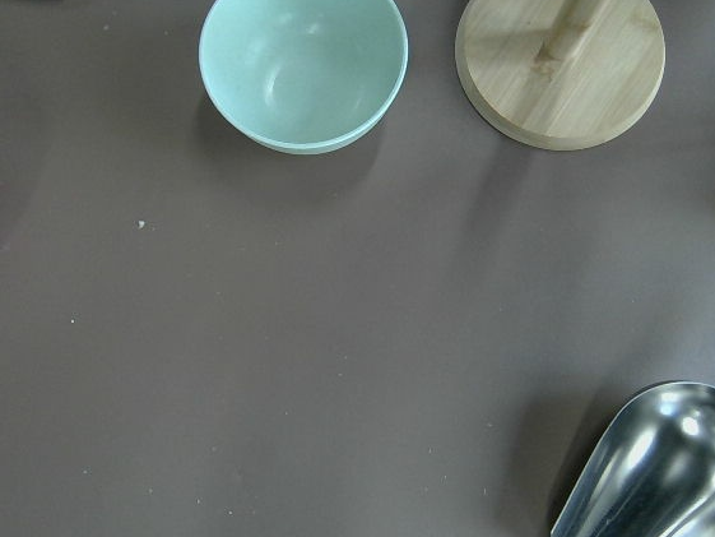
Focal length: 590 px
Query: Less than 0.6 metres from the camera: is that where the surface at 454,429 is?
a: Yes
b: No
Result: a
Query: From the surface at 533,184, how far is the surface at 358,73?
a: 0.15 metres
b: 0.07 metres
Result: a
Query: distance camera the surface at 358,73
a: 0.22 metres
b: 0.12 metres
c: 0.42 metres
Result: c
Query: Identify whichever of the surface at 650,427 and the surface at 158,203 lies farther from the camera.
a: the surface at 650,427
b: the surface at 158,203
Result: b
